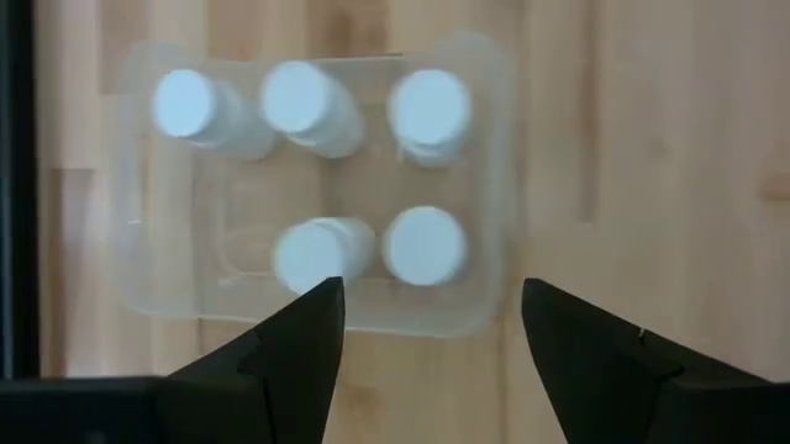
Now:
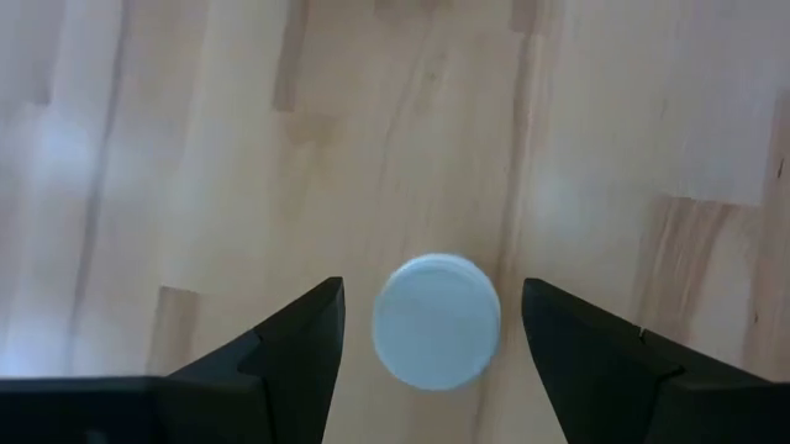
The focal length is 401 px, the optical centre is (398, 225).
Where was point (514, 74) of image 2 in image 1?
[499, 353]
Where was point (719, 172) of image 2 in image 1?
hidden
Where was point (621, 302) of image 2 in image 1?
out of view
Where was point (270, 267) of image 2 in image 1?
out of view
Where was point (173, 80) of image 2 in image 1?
hidden
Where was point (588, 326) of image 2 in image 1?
on the gripper
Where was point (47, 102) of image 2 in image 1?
hidden
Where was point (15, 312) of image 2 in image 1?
out of view
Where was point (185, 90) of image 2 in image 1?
hidden
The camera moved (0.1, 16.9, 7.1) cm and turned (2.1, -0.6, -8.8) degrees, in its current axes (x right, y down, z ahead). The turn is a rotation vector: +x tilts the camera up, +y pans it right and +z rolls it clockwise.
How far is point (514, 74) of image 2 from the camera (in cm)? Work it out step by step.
Same point in image 1: (499, 353)
Lens distortion: small
With the camera's turn undone = (499, 353) rotated by (-2.1, 0.6, 8.8) degrees = (483, 384)
Disparity in y = 384 − 74 = 310 px
Pixels from centre = 384 − 225 = 159 px
Depth = (focal length × move down − pixels from centre × move ahead) / disparity = (401 × 16.9 − 159 × 7.1) / 310 = (6776.9 − 1128.9) / 310 = 5648 / 310 = 18.2 cm
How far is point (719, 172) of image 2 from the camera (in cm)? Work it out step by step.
Same point in image 1: hidden, so can't triangulate
Depth by eye ≈ 16.2 cm
